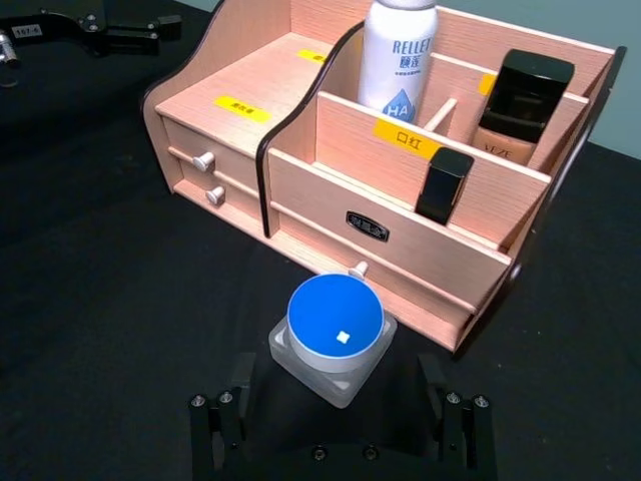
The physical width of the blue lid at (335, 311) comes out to 5.2 centimeters.
